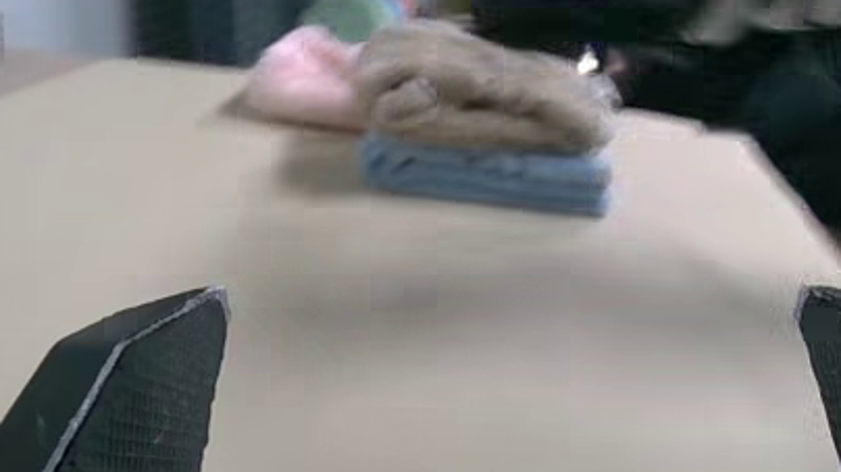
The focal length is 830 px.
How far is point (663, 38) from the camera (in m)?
0.320
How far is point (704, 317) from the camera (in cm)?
36.8
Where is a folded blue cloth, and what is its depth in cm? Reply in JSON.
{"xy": [492, 177], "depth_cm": 48.7}
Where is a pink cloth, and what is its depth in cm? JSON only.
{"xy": [302, 77], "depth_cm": 61.5}
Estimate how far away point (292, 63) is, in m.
0.626
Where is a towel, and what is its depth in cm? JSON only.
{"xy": [479, 90], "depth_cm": 47.2}
